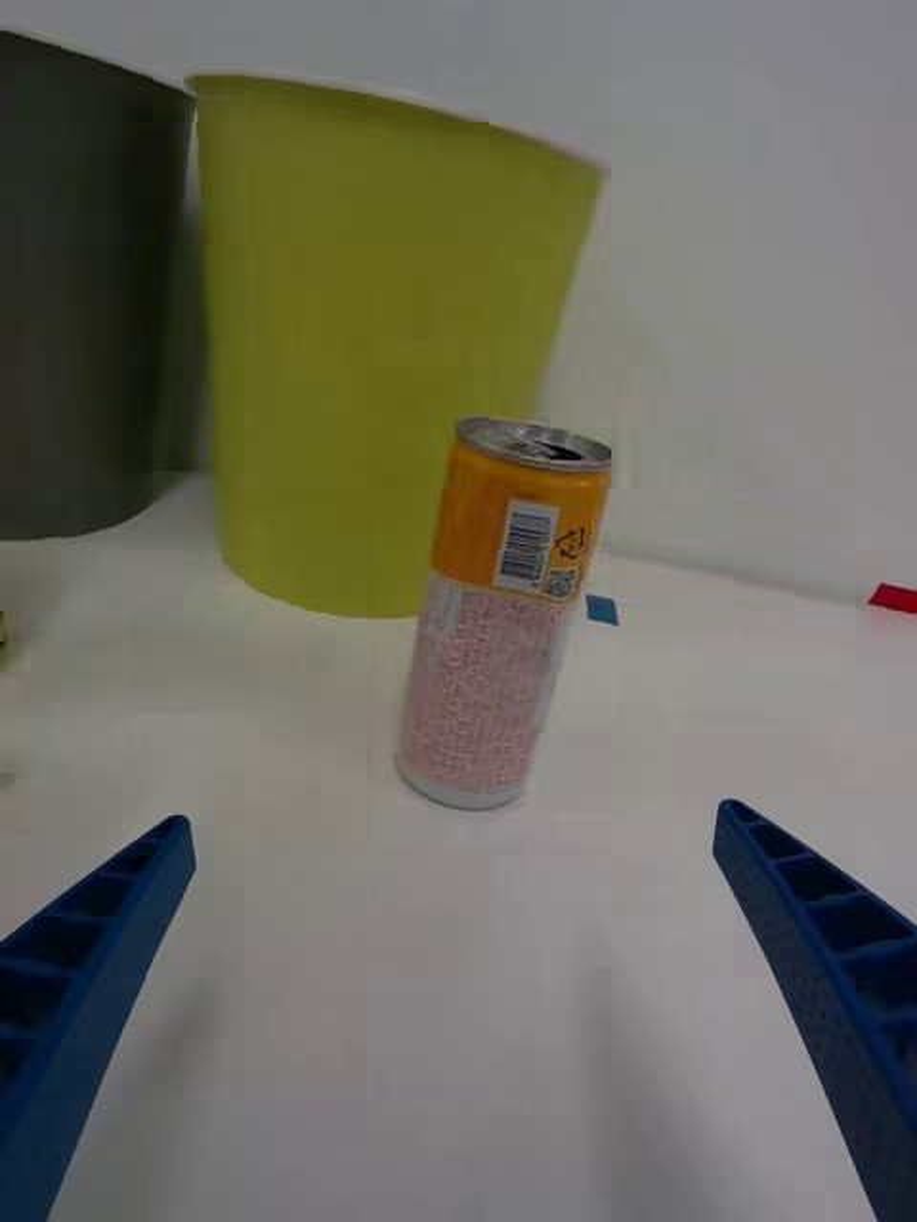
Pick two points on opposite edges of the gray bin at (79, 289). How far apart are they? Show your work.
Physical span ~ 22.6 cm
Opposite edges: (103, 62), (103, 529)
Span in the image = 529 - 62 = 467 px
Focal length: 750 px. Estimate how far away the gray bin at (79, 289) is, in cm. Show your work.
Depth = focal length * physical span / span in the image = 750 * 22.6 / 467 = 36.3 cm
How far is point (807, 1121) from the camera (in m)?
0.192
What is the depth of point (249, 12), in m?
0.420
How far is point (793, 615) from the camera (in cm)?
51.0
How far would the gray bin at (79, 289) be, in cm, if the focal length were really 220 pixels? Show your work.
Depth = focal length * physical span / span in the image = 220 * 22.6 / 467 = 10.6 cm
